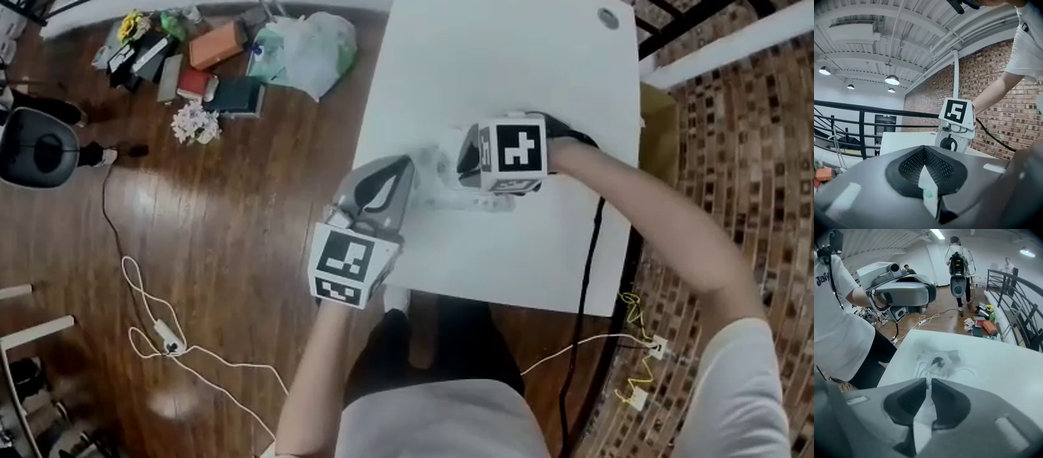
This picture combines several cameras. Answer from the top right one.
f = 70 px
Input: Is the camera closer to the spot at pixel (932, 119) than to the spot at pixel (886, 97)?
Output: Yes
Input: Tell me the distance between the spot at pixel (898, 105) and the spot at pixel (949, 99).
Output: Approx. 604 cm
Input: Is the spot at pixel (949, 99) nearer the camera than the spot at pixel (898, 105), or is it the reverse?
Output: The spot at pixel (949, 99)
